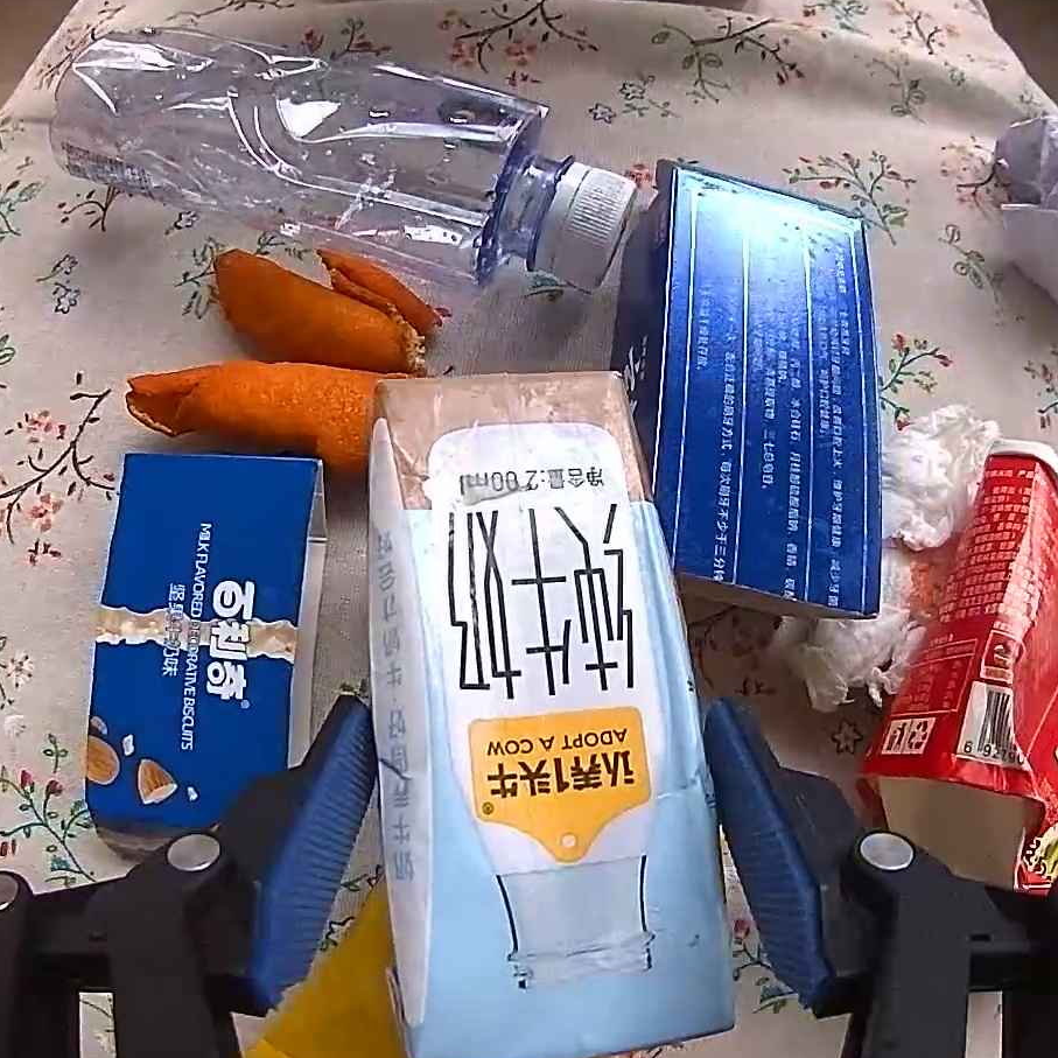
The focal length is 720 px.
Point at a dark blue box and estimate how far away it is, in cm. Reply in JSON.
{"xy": [761, 394], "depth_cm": 15.5}
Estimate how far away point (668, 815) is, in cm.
10.0
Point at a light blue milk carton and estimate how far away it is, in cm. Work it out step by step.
Position in the image: (545, 698)
Endpoints: (376, 732), (699, 707)
Apparent size = sqrt((699 - 376)^2 + (732 - 707)^2) = 324 px
Physical size ≈ 5.0 cm
Depth = focal length * physical size / apparent size = 720 * 5.0 / 324 = 11.1 cm
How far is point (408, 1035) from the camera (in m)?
0.084
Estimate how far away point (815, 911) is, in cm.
6.8
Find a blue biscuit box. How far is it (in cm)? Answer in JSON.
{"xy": [207, 651], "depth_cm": 15.1}
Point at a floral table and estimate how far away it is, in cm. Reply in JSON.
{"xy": [790, 33], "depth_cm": 21.8}
